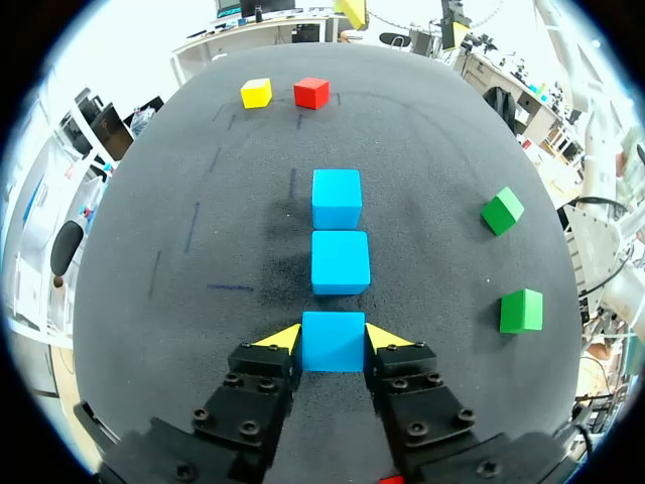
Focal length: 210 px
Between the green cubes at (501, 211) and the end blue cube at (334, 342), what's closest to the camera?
Should be the end blue cube.
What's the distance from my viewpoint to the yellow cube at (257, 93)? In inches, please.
Looks like 7.7 inches.
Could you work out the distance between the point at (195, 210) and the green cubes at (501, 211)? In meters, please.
It's about 0.266 meters.
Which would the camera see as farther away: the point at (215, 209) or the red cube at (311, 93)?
That's the red cube at (311, 93).
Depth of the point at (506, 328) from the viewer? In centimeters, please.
I'd estimate 11.4 centimeters.
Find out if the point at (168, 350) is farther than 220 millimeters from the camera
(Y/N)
N
